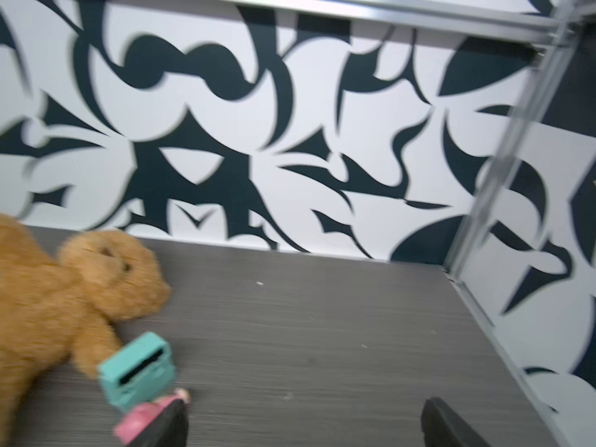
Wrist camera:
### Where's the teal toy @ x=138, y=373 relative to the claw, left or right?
Left.

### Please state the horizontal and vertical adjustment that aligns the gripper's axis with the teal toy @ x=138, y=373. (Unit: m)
Left: 0.177 metres / down: 0.154 metres.

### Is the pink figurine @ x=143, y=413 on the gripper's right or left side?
Left.

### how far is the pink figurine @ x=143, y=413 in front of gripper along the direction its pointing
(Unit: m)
0.119 metres.

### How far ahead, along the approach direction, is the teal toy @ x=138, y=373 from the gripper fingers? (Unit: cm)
15.2 centimetres.

